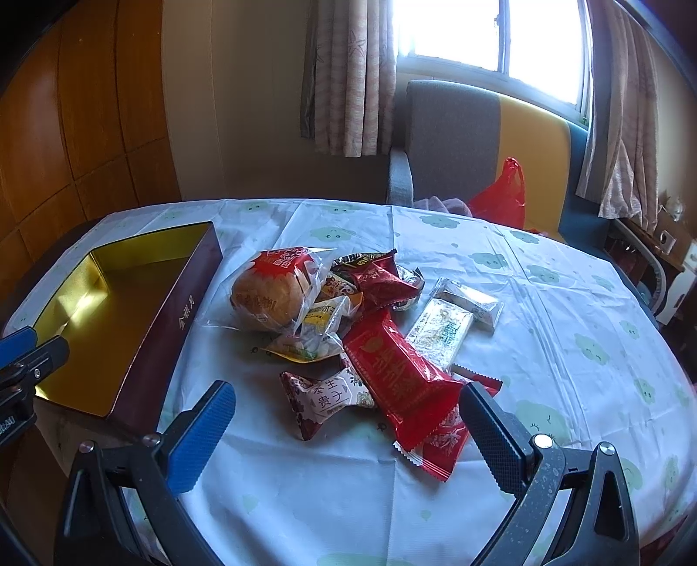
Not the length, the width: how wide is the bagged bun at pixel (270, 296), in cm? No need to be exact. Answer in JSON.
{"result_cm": 8}
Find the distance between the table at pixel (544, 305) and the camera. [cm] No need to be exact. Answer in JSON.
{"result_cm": 29}
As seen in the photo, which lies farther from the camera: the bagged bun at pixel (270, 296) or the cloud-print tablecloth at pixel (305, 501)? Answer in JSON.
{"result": "bagged bun"}
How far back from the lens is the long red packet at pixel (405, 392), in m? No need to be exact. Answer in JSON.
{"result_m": 0.18}
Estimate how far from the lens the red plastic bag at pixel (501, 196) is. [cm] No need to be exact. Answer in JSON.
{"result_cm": 61}
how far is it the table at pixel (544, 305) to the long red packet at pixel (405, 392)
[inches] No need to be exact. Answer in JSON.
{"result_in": 10}
